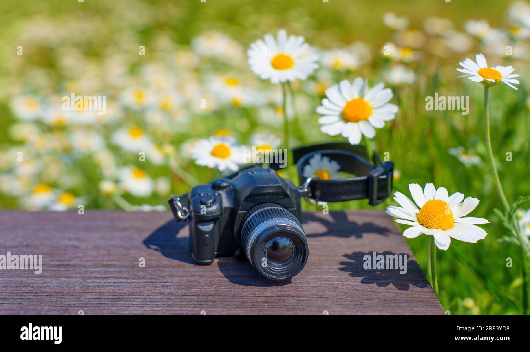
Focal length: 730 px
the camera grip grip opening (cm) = 1.0
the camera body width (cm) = 4.7
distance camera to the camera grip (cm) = 28.8
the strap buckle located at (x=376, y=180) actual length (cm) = 1.9
